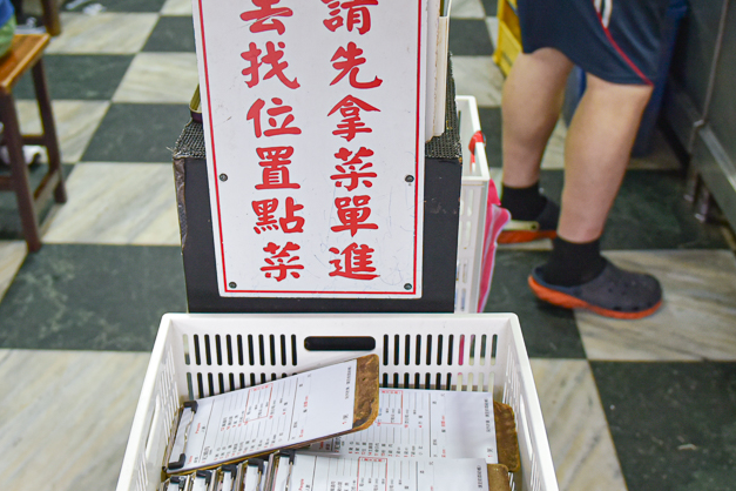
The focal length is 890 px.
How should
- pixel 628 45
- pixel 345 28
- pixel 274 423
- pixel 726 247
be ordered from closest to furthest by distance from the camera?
pixel 345 28
pixel 274 423
pixel 628 45
pixel 726 247

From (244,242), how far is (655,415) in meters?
1.09

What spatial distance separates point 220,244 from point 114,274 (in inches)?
47.8

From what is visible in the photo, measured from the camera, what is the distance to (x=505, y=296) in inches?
83.6

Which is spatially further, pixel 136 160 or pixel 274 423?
pixel 136 160

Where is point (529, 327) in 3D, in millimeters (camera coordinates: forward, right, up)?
(2030, 361, -180)

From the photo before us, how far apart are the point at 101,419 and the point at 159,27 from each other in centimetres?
214

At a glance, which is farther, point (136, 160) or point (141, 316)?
point (136, 160)

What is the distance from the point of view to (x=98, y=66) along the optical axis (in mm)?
3204

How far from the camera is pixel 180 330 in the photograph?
1.15 meters

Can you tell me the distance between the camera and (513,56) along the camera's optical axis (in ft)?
9.33

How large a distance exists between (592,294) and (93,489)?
3.72ft

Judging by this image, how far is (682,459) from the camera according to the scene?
1.72 m

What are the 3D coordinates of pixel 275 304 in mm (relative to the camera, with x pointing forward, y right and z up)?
(1148, -119, -74)

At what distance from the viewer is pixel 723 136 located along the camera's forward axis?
7.40 feet

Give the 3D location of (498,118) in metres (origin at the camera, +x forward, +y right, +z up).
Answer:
(2.87, 0.42, 0.41)

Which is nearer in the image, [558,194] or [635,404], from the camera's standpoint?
[635,404]

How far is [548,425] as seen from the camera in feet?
5.77

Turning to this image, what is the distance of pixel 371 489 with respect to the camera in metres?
1.01

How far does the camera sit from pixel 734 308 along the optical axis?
2106 millimetres

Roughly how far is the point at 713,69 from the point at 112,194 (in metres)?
1.65

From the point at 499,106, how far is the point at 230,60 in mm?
2123

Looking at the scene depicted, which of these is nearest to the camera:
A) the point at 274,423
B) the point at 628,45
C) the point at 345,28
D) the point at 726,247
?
the point at 345,28
